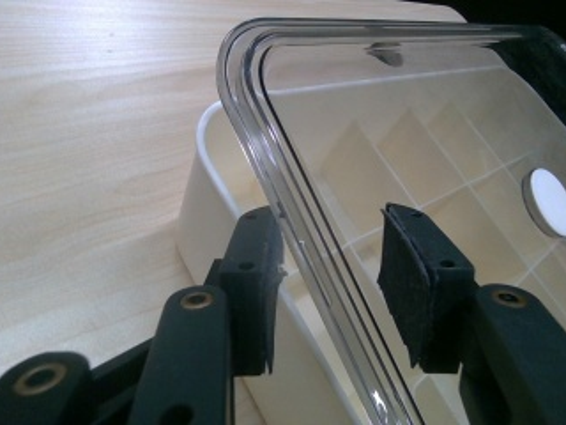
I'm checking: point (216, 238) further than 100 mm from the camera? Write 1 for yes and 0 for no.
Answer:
1
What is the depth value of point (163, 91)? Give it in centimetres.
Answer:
24.1 cm.
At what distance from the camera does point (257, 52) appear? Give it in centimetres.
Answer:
12.6 cm.
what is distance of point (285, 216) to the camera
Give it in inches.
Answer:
3.6 in.
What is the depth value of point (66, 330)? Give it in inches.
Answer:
6.2 in.
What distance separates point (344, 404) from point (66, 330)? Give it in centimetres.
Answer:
12.2 cm.
